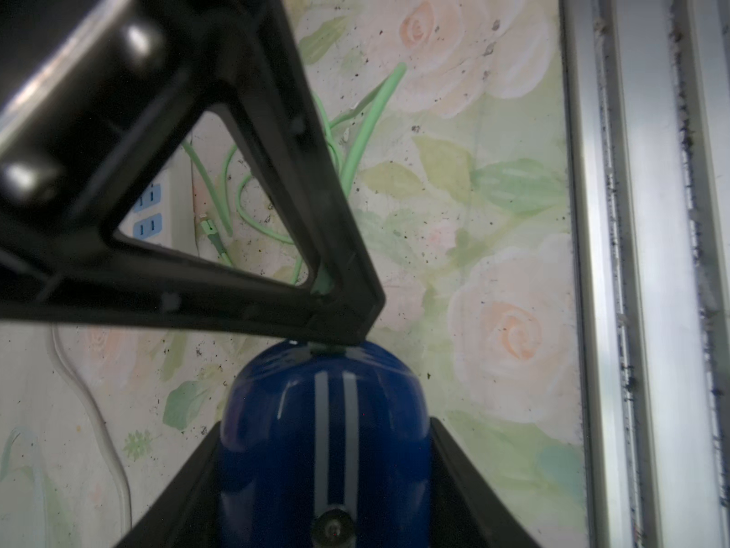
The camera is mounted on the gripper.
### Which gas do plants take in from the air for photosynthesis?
Carbon dioxide

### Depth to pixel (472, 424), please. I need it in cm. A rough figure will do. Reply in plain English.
I'd estimate 17 cm.

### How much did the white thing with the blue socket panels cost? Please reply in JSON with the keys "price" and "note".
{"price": null, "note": "The price can't be told from the photo."}

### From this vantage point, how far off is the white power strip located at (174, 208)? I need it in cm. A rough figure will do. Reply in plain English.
I'd estimate 23 cm.

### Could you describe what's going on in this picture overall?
A black frame-like part and a glossy blue object with two pale stripes fill much of the view, close to the camera. Behind them is a speckled surface with a faded floral pattern, where a green cable and a white block with sockets are lying. Metal rails with dirty grooves run along the right side.

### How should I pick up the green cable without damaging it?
Lift it gently by a loose loop, without yanking on it or bending it sharply.

